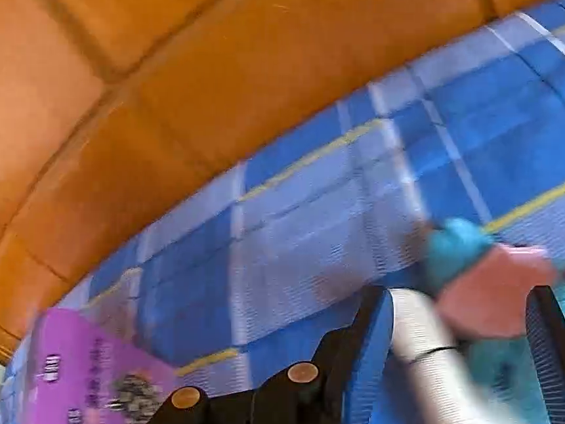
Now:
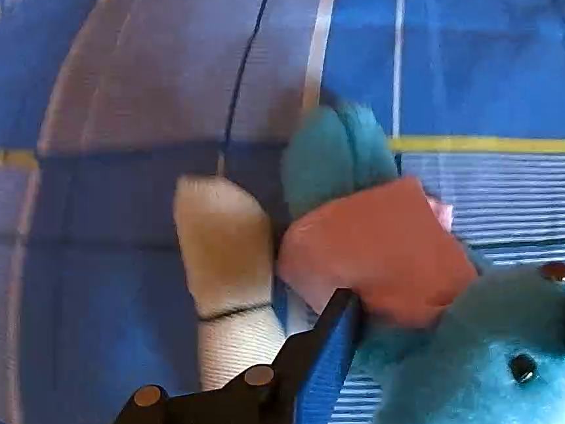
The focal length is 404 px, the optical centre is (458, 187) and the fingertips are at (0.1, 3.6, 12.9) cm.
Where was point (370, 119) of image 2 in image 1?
[462, 223]
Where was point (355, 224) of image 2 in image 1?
[476, 286]
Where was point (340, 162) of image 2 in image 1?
[456, 256]
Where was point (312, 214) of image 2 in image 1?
[450, 291]
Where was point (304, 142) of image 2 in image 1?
[433, 255]
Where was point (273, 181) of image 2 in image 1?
[425, 284]
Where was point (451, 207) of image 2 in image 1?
[541, 244]
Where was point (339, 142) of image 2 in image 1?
[450, 245]
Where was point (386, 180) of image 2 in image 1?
[485, 252]
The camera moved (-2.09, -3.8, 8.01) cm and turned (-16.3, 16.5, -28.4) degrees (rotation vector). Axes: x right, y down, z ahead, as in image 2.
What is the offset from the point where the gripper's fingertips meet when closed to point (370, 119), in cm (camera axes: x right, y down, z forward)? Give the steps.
Match in image 1: (462, 223)
Lens distortion: small
Corrected for the turn = (462, 223) rotated by (16.3, -16.5, 28.4) degrees = (356, 78)
Parallax in y = 78 − 119 = -41 px
Pixels from centre = 78 − 187 = -109 px
Depth = (focal length × move down − pixels from centre × move ahead) / parallax = (404 × (-3.8) − (-109) × 8.01) / (-41) = (-1535.2 − (-873.09)) / (-41) = -662.11 / (-41) = 16.1 cm
Right of the camera ≈ -3.7 cm
Down from the camera ≈ -2.8 cm
Offset = (right, down, depth) − fingertips = (-3.7, -2.8, 16.1) − (0.1, 3.6, 12.9) = (-3.8, -6.4, 3.2) cm
Would closing now pinch that exact spot? no
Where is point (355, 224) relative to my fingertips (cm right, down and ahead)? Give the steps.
Match in image 1: (476, 286)
Lens distortion: small
Corrected for the turn = (476, 286) rotated by (16.3, -16.5, 28.4) degrees = (341, 142)
Parallax in y = 142 − 224 = -82 px
Pixels from centre = 142 − 187 = -45 px
Depth = (focal length × move down − pixels from centre × move ahead) / parallax = (404 × (-3.8) − (-45) × 8.01) / (-82) = (-1535.2 − (-360.45)) / (-82) = -1174.75 / (-82) = 14.3 cm
Right of the camera ≈ -3.8 cm
Down from the camera ≈ 1.4 cm
Offset = (right, down, depth) − fingertips = (-3.8, 1.4, 14.3) − (0.1, 3.6, 12.9) = (-3.9, -2.2, 1.4) cm
Would closing now pinch that exact spot? no
